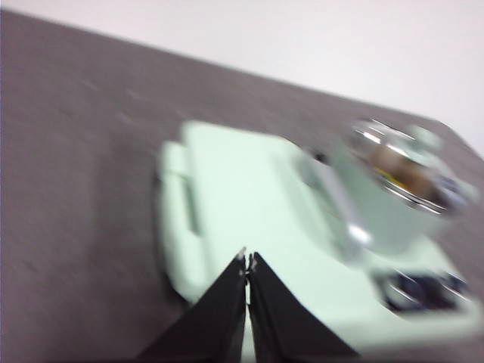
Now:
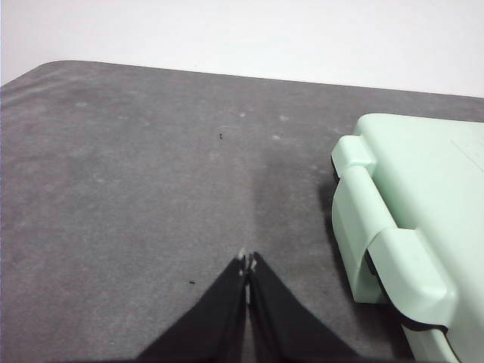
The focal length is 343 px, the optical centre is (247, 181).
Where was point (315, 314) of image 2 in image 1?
[134, 286]
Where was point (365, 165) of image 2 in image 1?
[180, 174]
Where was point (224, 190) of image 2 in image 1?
[65, 177]
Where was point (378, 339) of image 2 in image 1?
[176, 299]
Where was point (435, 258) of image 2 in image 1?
[204, 257]
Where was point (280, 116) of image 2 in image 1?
[131, 91]
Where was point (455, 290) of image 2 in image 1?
[208, 279]
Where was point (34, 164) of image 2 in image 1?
out of view
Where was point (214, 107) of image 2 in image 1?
[59, 73]
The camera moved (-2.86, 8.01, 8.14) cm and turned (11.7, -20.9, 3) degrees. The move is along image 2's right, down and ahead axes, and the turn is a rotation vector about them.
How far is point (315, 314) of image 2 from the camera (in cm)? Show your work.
In image 1: (134, 286)
Lens distortion: small
Without the rotation = (134, 286) rotated by (-11.7, 20.9, -3) degrees = (267, 365)
Disparity in y = 365 - 314 = 51 px
Pixels from centre = 365 - 181 = 184 px
Depth = (focal length * move down - pixels from centre * move ahead) / disparity = (343 * 8.01 - 184 * 8.14) / 51 = (2747.43 - 1497.76) / 51 = 1249.67 / 51 = 24.5 cm
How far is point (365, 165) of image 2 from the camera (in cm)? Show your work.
In image 1: (180, 174)
Lens distortion: small
Without the rotation = (180, 174) rotated by (-11.7, 20.9, -3) degrees = (308, 246)
Disparity in y = 246 - 165 = 81 px
Pixels from centre = 246 - 181 = 65 px
Depth = (focal length * move down - pixels from centre * move ahead) / disparity = (343 * 8.01 - 65 * 8.14) / 81 = (2747.43 - 529.1) / 81 = 2218.33 / 81 = 27.4 cm
